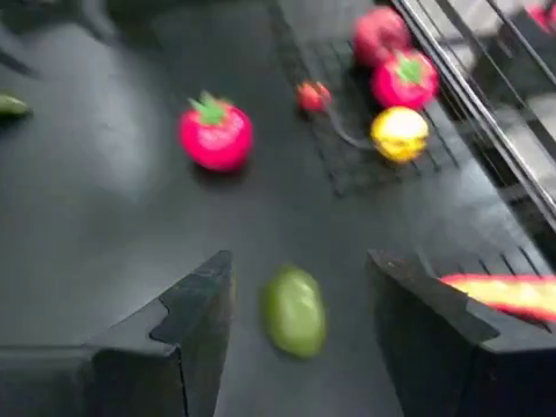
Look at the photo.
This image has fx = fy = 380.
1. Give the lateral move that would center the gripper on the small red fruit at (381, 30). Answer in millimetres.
118 millimetres right
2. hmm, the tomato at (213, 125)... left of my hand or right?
Left
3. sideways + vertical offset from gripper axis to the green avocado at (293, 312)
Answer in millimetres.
6 millimetres right, 133 millimetres down
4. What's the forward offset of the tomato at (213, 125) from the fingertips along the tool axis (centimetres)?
Roughly 27.0 centimetres
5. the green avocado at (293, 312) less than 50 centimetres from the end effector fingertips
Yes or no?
Yes
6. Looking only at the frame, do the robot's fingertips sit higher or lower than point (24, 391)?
Higher
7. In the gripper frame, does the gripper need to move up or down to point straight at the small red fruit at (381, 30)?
Up
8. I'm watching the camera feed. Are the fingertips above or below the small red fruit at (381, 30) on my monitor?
Below
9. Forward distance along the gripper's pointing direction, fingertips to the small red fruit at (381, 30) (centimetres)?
Roughly 39.2 centimetres
